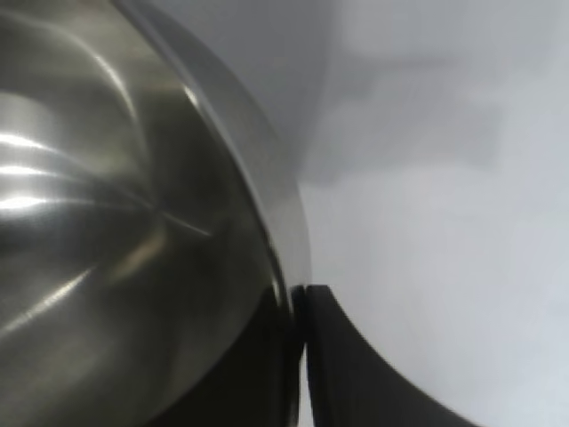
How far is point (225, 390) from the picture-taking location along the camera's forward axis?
0.240 ft

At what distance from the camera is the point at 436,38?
0.19 m

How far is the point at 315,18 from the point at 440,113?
0.07 metres

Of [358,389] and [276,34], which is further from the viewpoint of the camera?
[276,34]

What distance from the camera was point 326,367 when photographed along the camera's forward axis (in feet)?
0.26

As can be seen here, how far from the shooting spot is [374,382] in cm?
7.5

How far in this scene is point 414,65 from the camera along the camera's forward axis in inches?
7.51

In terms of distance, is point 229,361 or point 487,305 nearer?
point 229,361

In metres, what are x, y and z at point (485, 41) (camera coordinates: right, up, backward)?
(0.078, 0.064, -0.181)

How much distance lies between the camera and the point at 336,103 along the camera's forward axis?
20.4 centimetres

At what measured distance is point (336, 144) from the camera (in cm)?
20.8

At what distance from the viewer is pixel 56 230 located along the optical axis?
195 millimetres

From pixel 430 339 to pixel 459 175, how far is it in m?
0.08

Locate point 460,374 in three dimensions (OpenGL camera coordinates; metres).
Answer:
(0.080, -0.079, -0.213)

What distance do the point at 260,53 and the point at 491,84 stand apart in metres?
0.10

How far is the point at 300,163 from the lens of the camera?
216 millimetres

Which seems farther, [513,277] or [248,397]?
[513,277]

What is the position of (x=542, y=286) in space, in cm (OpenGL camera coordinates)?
(10.7, -3.5, -19.3)

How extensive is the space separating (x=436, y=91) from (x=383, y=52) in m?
0.03

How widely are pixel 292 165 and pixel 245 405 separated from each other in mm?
157

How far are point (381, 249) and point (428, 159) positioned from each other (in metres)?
0.05
